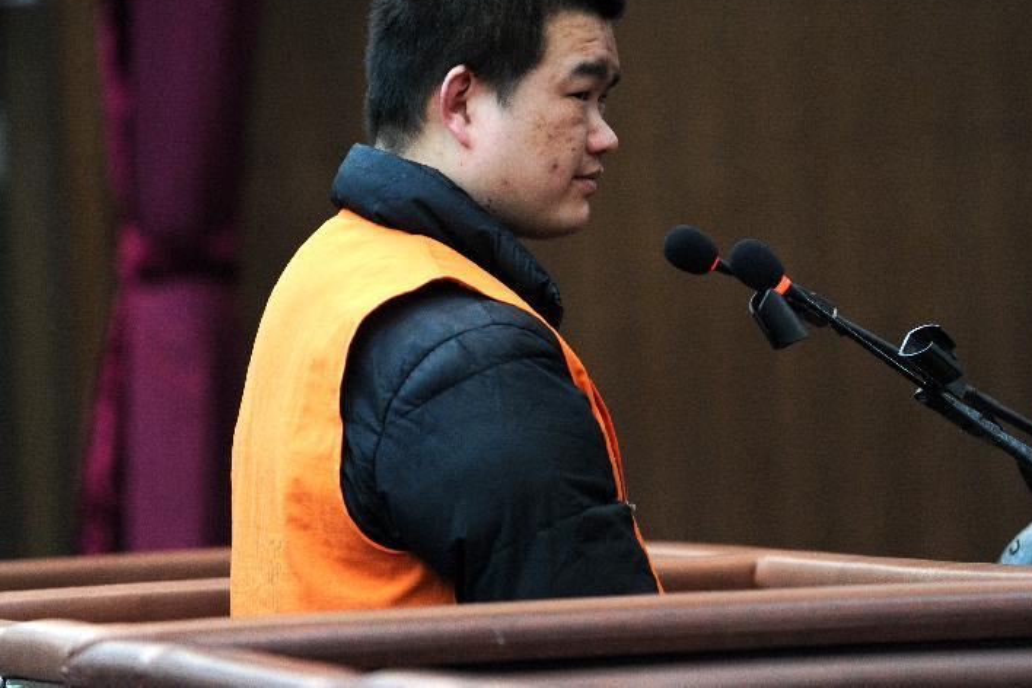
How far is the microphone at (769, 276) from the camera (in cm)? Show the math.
Opposite edges: (734, 246), (824, 325)
Actual size across the view: about 9.0 cm
Size in the image = sqrt((824 - 734)^2 + (325 - 246)^2) = 120 px
Focal length: about 7630 px
Distance = focal length * actual size / size in the image = 7630 * 9.0 / 120 = 572.2 cm
